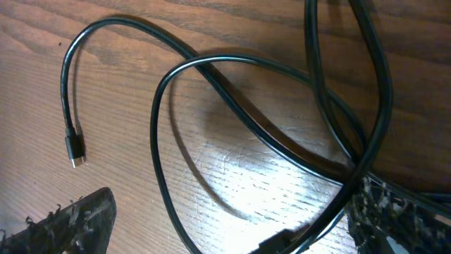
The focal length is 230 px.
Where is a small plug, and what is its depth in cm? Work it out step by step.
Location: (75, 151)
Edge pixels: (70, 128), (79, 165)
Size in the image = sqrt((79 - 70)^2 + (165 - 128)^2) = 38 px
True size: about 3.1 cm
Depth = focal length * true size / size in the image = 230 * 3.1 / 38 = 18.8 cm
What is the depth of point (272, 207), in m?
0.12
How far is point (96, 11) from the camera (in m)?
0.16
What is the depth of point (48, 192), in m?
0.22
